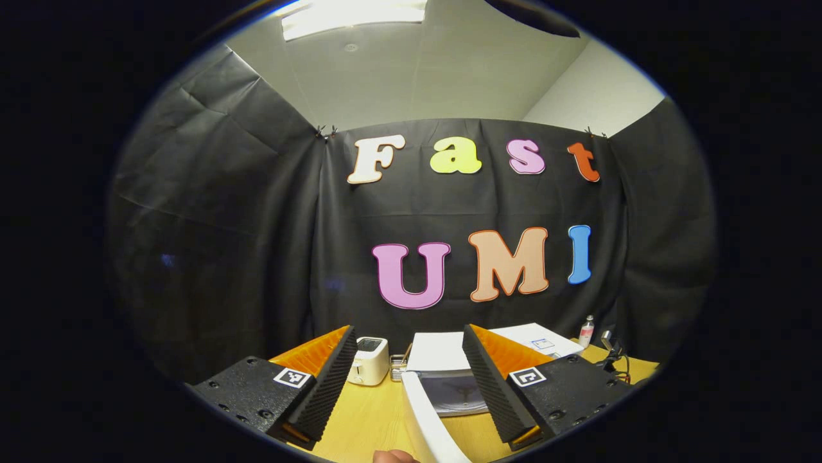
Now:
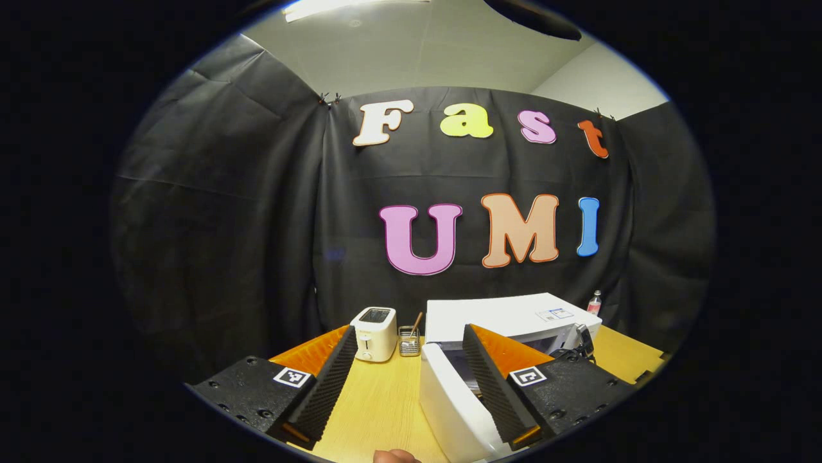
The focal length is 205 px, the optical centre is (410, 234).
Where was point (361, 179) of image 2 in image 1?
[355, 218]
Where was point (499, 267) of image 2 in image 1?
[488, 301]
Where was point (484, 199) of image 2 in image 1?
[472, 237]
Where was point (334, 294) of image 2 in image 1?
[330, 325]
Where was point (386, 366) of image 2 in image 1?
[376, 389]
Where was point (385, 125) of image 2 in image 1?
[378, 162]
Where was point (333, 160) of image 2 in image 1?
[329, 197]
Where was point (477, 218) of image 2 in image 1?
[465, 256]
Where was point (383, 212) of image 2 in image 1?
[375, 250]
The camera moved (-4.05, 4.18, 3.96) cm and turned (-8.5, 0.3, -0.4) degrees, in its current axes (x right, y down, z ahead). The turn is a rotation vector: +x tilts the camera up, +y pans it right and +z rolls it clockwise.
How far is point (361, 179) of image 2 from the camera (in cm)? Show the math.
Same point in image 1: (355, 218)
Lens distortion: too large to triangulate
Estimated depth ≈ 79.9 cm
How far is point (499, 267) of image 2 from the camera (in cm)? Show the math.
Same point in image 1: (488, 301)
Lens distortion: too large to triangulate
Estimated depth ≈ 70.2 cm
